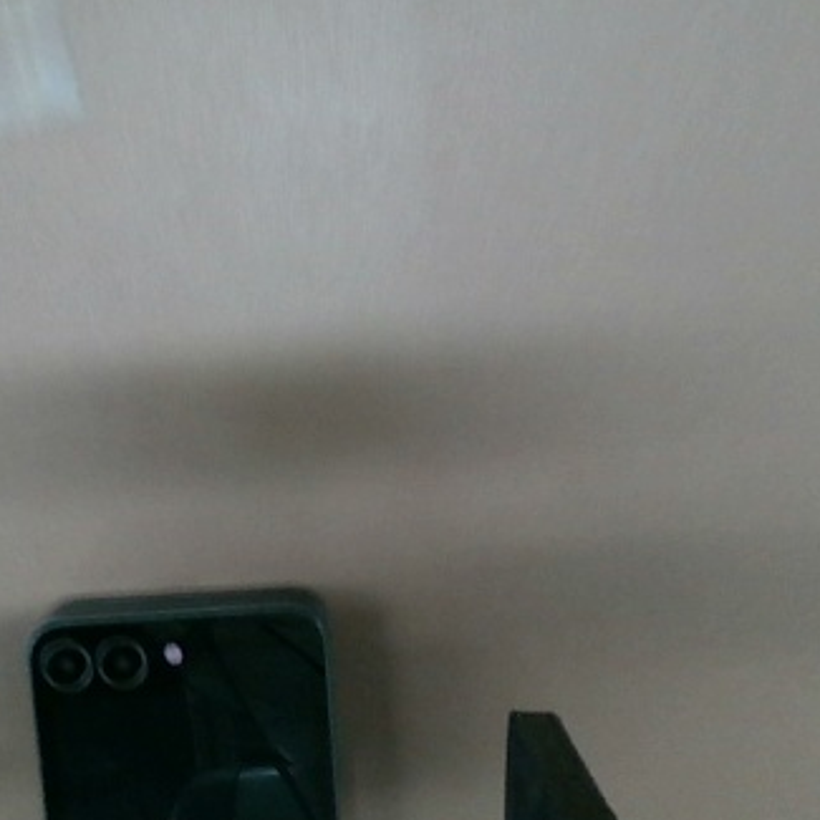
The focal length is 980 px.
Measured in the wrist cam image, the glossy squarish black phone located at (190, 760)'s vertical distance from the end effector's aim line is 33 mm down.
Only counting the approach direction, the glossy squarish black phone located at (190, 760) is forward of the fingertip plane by 56 mm.
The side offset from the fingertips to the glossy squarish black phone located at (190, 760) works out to 11 mm to the left.
